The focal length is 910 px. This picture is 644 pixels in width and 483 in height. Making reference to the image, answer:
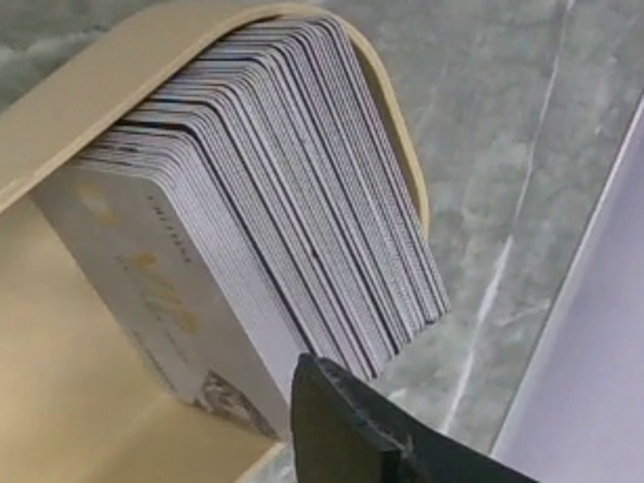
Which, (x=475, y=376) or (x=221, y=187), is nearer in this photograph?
(x=221, y=187)

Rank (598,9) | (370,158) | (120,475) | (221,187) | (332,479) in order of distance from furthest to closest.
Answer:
(598,9)
(120,475)
(370,158)
(221,187)
(332,479)

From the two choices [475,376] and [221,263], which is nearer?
[221,263]

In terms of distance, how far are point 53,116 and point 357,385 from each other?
3.51 inches

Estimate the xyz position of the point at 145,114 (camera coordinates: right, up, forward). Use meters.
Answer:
(-0.034, 0.025, 0.175)

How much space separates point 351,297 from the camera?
0.678 ft

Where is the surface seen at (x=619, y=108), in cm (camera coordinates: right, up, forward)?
(10.5, 4.8, 36.0)

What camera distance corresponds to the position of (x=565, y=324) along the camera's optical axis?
41.2 cm

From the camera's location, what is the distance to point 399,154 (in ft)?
0.711

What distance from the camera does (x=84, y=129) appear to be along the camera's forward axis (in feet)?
0.547

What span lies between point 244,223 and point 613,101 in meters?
0.216

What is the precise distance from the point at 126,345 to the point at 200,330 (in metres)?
0.040

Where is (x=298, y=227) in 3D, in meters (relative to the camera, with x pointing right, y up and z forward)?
(-0.005, 0.003, 0.191)

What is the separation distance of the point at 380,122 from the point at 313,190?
0.86 inches

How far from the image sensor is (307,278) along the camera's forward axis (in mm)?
196

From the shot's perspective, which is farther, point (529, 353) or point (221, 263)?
point (529, 353)

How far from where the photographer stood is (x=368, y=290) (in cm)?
21.0

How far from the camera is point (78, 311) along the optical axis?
22.4 cm

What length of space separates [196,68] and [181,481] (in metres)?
0.106

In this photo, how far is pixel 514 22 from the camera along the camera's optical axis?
30.7cm

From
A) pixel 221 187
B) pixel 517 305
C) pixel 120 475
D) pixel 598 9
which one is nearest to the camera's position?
pixel 221 187

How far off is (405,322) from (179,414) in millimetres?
67

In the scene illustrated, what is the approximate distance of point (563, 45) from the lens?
327 mm
